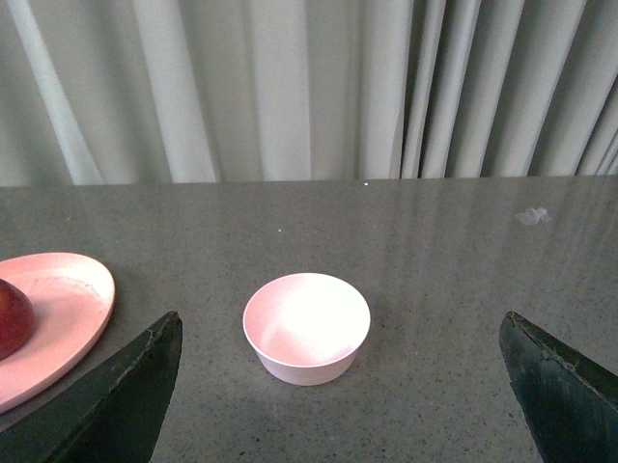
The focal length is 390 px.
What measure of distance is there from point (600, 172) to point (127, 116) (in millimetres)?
872

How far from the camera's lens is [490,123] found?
64.7 cm

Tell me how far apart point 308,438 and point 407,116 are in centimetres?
52.8

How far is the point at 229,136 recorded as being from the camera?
70.4 cm

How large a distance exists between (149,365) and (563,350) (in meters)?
0.089

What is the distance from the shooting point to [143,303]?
44.1 cm

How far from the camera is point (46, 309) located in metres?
0.428

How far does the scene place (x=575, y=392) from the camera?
75 millimetres

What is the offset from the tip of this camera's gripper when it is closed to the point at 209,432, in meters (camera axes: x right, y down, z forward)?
(-0.090, 0.139, 0.213)

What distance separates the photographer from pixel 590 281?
47.4cm

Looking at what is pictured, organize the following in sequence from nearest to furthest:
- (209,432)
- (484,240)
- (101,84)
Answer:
1. (209,432)
2. (484,240)
3. (101,84)

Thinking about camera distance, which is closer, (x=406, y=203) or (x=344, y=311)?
(x=344, y=311)

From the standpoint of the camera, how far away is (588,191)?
682 millimetres

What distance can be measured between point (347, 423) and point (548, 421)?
0.266 metres

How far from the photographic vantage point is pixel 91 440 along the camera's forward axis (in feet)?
0.212

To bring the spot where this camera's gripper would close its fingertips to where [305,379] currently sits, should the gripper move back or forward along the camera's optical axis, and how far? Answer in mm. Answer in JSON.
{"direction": "forward", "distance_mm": 241}

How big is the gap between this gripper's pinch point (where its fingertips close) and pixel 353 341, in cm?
28.8

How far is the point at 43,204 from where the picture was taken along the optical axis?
645mm

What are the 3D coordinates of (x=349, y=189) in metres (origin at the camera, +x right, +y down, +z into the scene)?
(0.071, -0.084, 0.689)

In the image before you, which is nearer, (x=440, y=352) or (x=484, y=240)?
(x=440, y=352)

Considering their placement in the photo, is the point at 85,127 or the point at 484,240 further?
the point at 85,127

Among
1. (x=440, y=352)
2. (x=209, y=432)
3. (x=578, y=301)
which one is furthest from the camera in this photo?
(x=578, y=301)

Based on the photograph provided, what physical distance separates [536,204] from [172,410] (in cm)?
62.5

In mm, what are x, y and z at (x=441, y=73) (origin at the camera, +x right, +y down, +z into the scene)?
(210, -258, 605)

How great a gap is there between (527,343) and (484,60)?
625 millimetres

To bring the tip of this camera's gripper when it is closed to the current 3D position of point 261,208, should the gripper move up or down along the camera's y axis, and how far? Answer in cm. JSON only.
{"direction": "up", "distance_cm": 6.7}

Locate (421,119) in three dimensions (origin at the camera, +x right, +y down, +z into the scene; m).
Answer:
(0.188, -0.197, 0.642)
